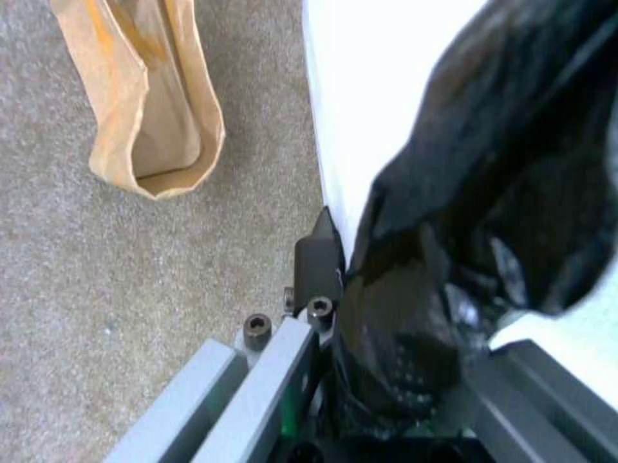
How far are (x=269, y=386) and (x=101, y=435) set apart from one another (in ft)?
0.94

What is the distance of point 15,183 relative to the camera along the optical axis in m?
0.25

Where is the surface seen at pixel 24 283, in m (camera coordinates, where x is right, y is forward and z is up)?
(-0.232, 0.253, -0.033)

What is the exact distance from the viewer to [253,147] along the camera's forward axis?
1.050 ft

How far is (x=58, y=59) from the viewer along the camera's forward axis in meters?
0.26

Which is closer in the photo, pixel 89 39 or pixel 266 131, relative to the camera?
pixel 89 39

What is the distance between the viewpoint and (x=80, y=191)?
10.52 inches

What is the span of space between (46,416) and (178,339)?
0.358 feet

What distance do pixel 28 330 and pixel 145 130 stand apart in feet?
0.51

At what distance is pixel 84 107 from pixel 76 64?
0.03 m

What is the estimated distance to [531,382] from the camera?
7.2 centimetres

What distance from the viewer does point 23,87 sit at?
0.832 ft

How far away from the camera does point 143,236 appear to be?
0.28 m

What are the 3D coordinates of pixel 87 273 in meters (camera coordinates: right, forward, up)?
(-0.192, 0.268, -0.028)

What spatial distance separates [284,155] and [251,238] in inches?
2.89

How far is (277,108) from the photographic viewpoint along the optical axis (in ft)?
1.08

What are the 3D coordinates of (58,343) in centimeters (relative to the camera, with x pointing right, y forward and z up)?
(-21.1, 26.0, -7.1)

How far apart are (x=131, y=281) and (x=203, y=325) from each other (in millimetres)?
71

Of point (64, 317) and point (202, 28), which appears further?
point (202, 28)

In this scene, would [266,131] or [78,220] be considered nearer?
[78,220]

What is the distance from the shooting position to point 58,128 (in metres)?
0.26
